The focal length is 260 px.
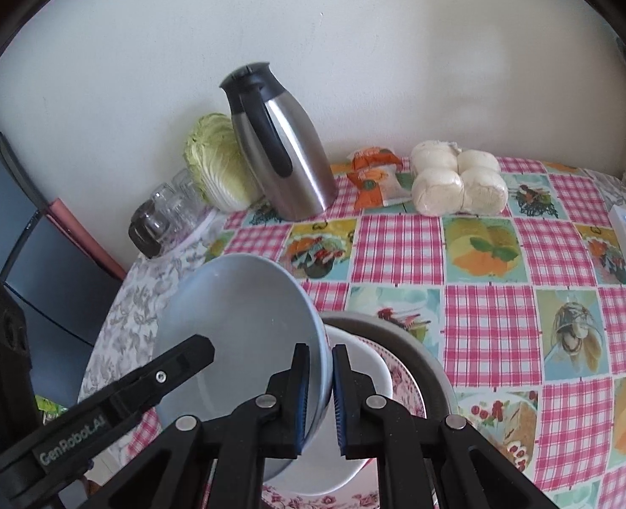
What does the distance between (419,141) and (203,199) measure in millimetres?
476

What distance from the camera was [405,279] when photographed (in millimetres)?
316

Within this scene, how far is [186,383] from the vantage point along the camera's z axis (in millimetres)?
133

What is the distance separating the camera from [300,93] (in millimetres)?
462

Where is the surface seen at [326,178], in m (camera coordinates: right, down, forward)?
(0.023, -0.132, 0.439)

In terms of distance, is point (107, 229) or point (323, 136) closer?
point (323, 136)

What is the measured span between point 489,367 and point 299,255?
30.9 centimetres

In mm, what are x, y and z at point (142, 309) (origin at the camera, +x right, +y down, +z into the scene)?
(-376, 110, 473)

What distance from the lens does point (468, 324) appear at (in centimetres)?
24.9

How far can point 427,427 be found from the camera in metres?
0.063

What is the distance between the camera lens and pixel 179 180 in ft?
1.982

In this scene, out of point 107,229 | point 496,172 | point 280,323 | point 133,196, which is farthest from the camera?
point 107,229

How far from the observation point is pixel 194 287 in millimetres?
143

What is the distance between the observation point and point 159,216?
588 millimetres

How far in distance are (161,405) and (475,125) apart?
24.63 inches

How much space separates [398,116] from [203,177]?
1.303 ft

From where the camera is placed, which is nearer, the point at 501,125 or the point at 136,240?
the point at 501,125
